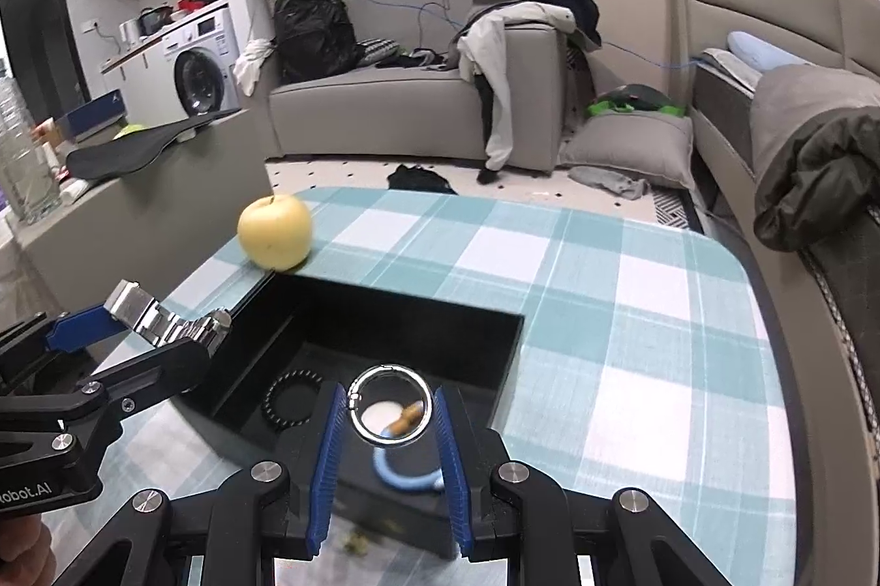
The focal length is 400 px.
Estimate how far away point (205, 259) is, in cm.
49.3
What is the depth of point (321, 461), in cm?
8.2
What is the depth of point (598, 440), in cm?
21.2
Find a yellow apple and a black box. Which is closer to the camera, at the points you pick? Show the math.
Yellow apple: pixel (273, 225), depth: about 35.8 cm
Black box: pixel (338, 331), depth: about 28.2 cm
Comparison: 28.2 < 35.8
Closer: black box
